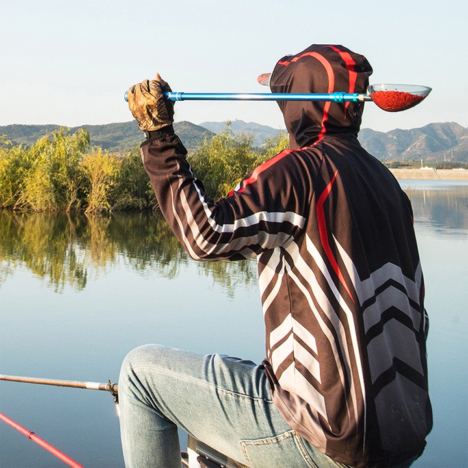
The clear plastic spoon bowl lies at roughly 2.23 m from the camera.
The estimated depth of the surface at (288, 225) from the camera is 2.04 m.
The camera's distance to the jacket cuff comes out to 2.15 m.
